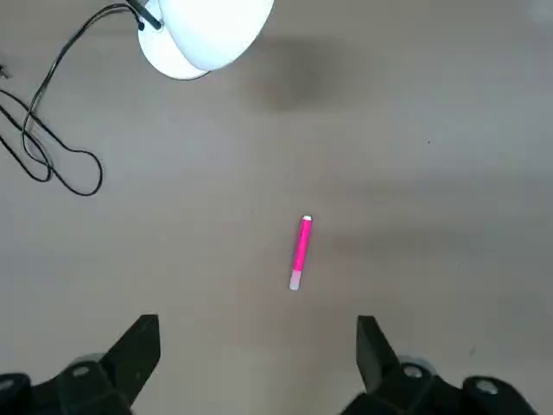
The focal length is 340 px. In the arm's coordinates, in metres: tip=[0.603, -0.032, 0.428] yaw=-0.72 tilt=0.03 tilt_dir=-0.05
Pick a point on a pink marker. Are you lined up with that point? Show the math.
Pink marker: at (300, 253)
Where the gripper would land: (272, 214)
Error right in the image ≈ 0.048 m
Error up in the image ≈ -0.067 m
Image right, in the arm's axes = (cos(yaw), sin(yaw)) = (cos(-0.72), sin(-0.72)) = (0.752, -0.659)
Image up, in the arm's axes = (-sin(yaw), cos(yaw)) = (0.659, 0.752)
Move = error right × image right + error up × image up = 0.048 × (0.752, -0.659) + (-0.067) × (0.659, 0.752) = (-0.008, -0.082) m
Goal = tip + move = (0.603, -0.032) + (-0.008, -0.082) = (0.595, -0.114) m
Length of the move = √((-0.008)² + (-0.082)²) = 0.082 m
Lined up (within 0.02 m)? 0.082 ≥ 0.02, so no
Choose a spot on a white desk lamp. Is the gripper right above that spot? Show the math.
White desk lamp: at (208, 34)
Where the gripper would land: (272, 214)
Error right in the image ≈ -0.049 m
Error up in the image ≈ 0.185 m
Image right, in the arm's axes = (cos(yaw), sin(yaw)) = (cos(-0.72), sin(-0.72)) = (0.752, -0.659)
Image up, in the arm's axes = (-sin(yaw), cos(yaw)) = (0.659, 0.752)
Move = error right × image right + error up × image up = -0.049 × (0.752, -0.659) + 0.185 × (0.659, 0.752) = (0.085, 0.171) m
Goal = tip + move = (0.603, -0.032) + (0.085, 0.171) = (0.688, 0.139) m
Length of the move = √(0.085² + 0.171²) = 0.191 m
Lined up (within 0.02 m)? 0.191 ≥ 0.02, so no
